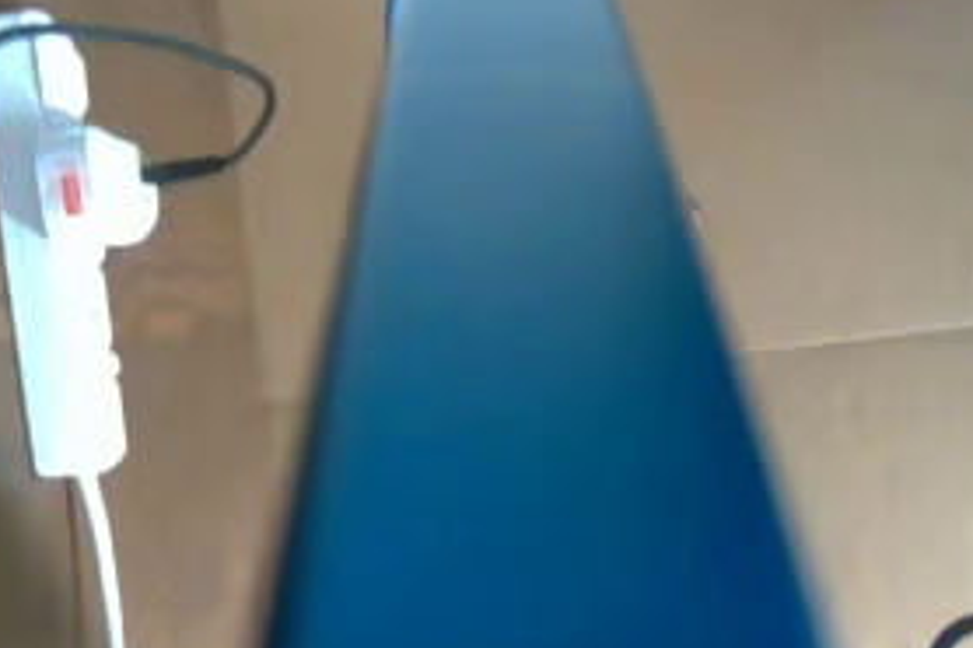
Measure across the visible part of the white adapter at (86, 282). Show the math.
Actual span: about 20.0 cm
Opposite edges: (52, 36), (111, 463)
Span in pixels = sqrt((111 - 52)^2 + (463 - 36)^2) = 431 px
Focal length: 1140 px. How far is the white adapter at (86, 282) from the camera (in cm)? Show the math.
Depth = focal length * actual span / span in pixels = 1140 * 20.0 / 431 = 52.9 cm
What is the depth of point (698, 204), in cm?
89.0
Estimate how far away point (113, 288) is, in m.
0.636
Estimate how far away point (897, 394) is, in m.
0.883
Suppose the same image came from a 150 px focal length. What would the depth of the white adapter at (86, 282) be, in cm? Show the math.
Depth = focal length * actual span / span in pixels = 150 * 20.0 / 431 = 7.0 cm
